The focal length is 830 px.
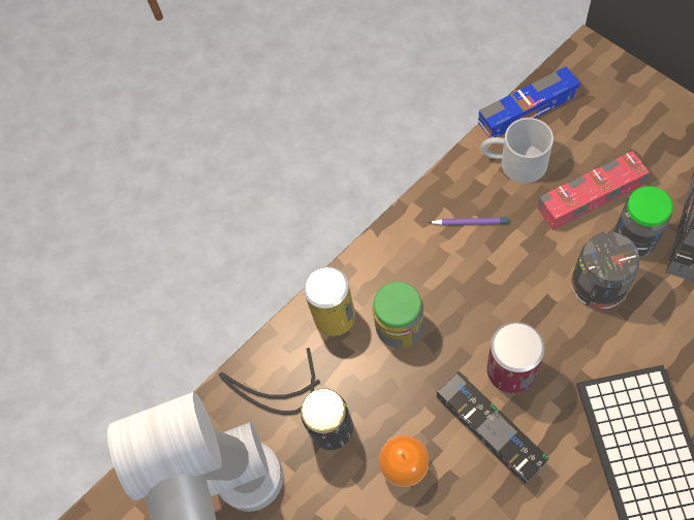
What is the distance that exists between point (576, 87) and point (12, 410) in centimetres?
169.0

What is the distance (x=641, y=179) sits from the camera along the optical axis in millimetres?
1339

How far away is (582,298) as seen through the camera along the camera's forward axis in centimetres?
126.8

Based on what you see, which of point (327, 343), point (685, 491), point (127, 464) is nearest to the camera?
point (127, 464)

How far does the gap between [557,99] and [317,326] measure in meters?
0.572

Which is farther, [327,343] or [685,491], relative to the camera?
[327,343]

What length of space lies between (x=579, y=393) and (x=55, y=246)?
5.730 feet

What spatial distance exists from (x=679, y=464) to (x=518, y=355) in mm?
272

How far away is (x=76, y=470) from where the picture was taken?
216.5 centimetres

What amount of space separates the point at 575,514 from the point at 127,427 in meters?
0.695

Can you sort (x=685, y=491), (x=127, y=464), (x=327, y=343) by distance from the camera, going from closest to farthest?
(x=127, y=464) < (x=685, y=491) < (x=327, y=343)

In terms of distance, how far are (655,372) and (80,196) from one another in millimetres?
1858

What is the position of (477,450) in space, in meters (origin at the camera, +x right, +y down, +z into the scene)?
(0.190, 0.277, 1.205)

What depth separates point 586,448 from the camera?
1191 mm

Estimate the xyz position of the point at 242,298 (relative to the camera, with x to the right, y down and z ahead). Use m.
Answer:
(-0.293, 0.108, 2.331)

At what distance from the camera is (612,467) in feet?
3.804

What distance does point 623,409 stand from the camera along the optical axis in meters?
1.193

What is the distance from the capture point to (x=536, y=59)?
2.589m

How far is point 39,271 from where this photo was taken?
2431 millimetres

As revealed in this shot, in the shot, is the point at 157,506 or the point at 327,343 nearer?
the point at 157,506

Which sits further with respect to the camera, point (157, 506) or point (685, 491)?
point (685, 491)

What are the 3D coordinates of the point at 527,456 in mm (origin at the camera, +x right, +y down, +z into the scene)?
(252, 275, 1159)

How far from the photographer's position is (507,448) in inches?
45.93
